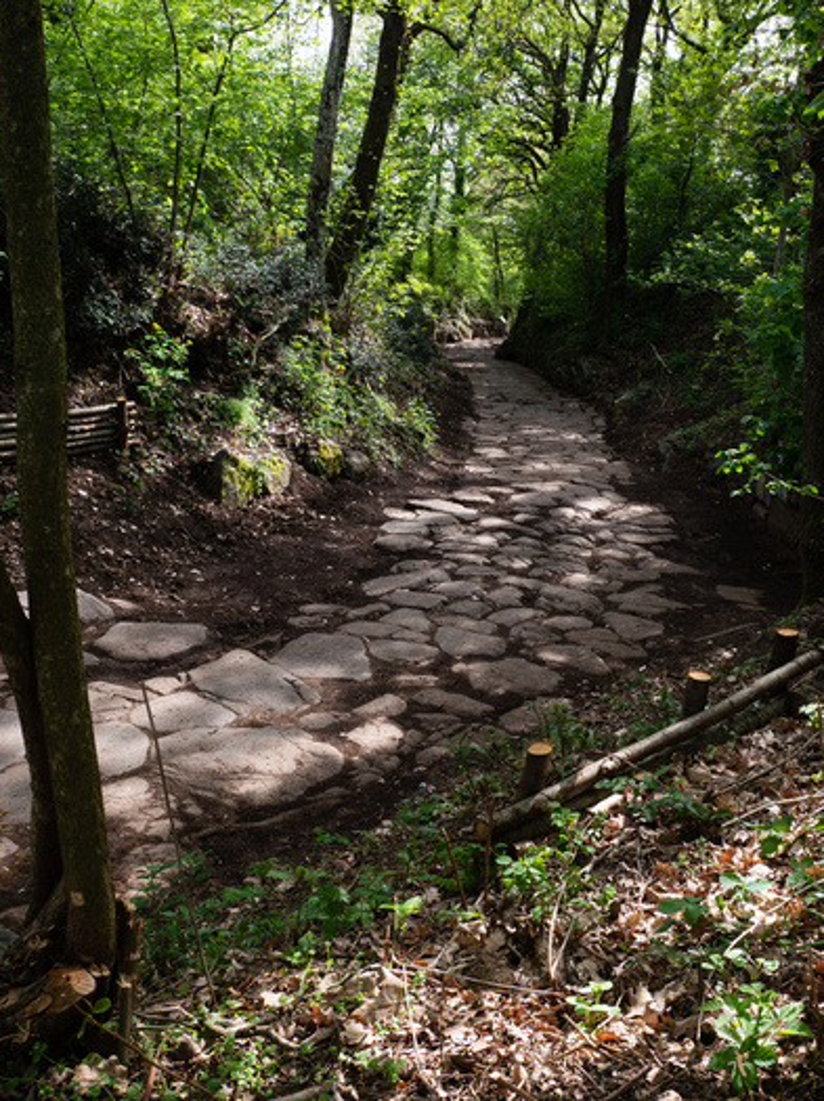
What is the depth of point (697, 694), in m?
3.369
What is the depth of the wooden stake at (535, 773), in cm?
287.8
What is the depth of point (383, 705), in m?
4.172
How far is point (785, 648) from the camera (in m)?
3.689
